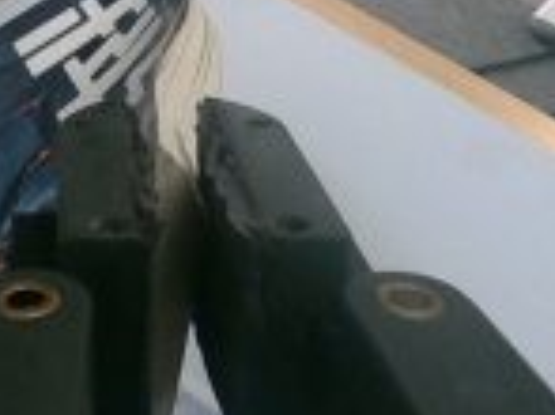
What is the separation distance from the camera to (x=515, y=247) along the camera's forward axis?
388mm

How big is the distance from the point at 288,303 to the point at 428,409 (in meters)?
0.022

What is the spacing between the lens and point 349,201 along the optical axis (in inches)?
14.94

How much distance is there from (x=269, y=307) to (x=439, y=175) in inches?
13.05

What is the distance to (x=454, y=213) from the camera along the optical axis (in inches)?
15.43

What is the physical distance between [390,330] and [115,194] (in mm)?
30

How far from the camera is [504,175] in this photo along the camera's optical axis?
1.361 feet

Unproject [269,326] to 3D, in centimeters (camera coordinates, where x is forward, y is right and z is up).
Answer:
(8.3, -0.1, -1.1)

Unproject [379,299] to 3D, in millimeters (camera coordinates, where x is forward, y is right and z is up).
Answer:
(75, 8, -8)

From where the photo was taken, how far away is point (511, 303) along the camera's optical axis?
368 millimetres

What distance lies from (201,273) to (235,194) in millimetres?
12

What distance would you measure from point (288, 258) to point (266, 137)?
26mm

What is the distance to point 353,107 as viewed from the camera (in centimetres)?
41.9

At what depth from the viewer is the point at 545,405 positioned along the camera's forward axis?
6.5 centimetres

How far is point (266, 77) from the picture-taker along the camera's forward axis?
41.6cm

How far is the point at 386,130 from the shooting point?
0.414 m

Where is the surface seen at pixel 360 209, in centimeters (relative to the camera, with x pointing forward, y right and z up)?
(37.8, 3.4, 0.0)
